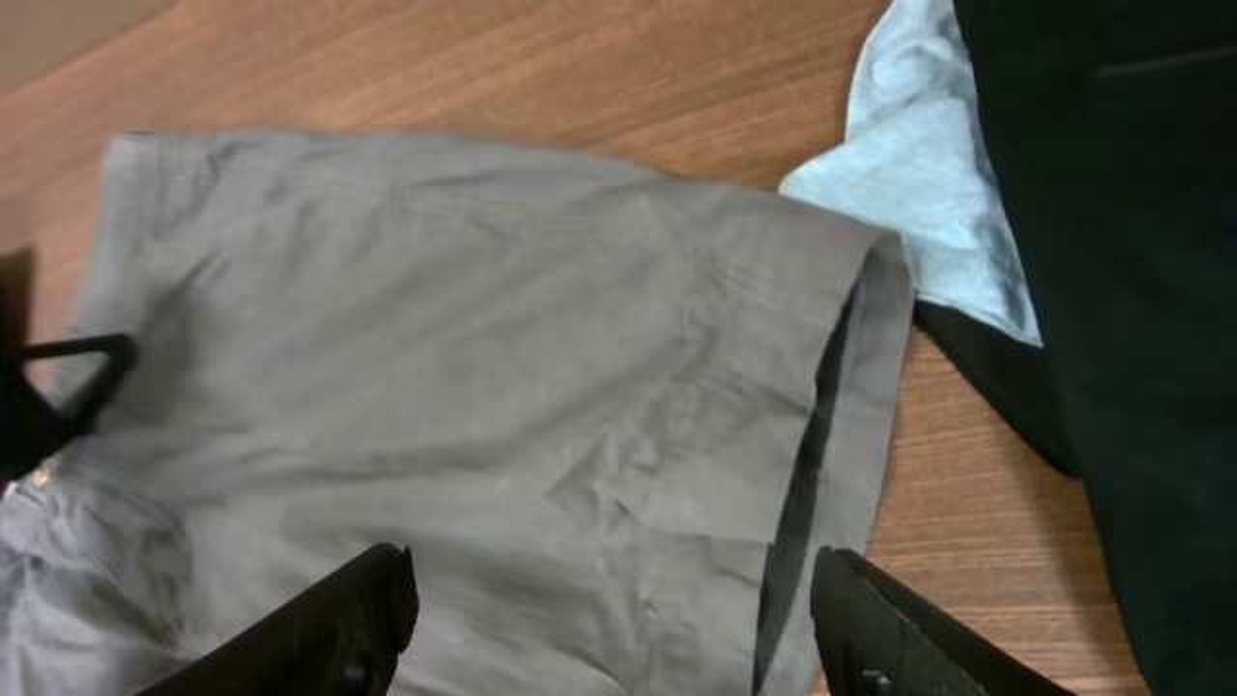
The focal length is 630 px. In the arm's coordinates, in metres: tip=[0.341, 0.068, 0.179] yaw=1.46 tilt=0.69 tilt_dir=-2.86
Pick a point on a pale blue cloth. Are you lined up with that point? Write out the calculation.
Pale blue cloth: at (903, 176)
Spot straight below the gripper: (742, 509)
Error right in the picture ~ 0.073 m
Error up in the picture ~ 0.135 m
Picture right, in the arm's axes = (cos(yaw), sin(yaw)) = (cos(1.46), sin(1.46)) = (0.111, 0.994)
Picture up, in the arm's axes = (-sin(yaw), cos(yaw)) = (-0.994, 0.111)
Move = error right * picture right + error up * picture up = 0.073 * (0.111, 0.994) + 0.135 * (-0.994, 0.111) = (-0.126, 0.088) m
Target = tip + move = (0.341, 0.068) + (-0.126, 0.088) = (0.215, 0.156) m
Length of the move = sqrt((-0.126)**2 + 0.088**2) = 0.154 m
Lined up (within 0.02 m)? 0.154 >= 0.02, so no
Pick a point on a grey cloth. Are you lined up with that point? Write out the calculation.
Grey cloth: at (484, 337)
Spot straight below the gripper: (742, 509)
Error right in the picture ~ -0.129 m
Error up in the picture ~ 0.083 m
Picture right, in the arm's axes = (cos(yaw), sin(yaw)) = (cos(1.46), sin(1.46)) = (0.111, 0.994)
Picture up, in the arm's axes = (-sin(yaw), cos(yaw)) = (-0.994, 0.111)
Move = error right * picture right + error up * picture up = -0.129 * (0.111, 0.994) + 0.083 * (-0.994, 0.111) = (-0.097, -0.119) m
Target = tip + move = (0.341, 0.068) + (-0.097, -0.119) = (0.244, -0.051) m
Length of the move = sqrt((-0.097)**2 + (-0.119)**2) = 0.154 m
Lined up (within 0.02 m)? 0.154 >= 0.02, so no
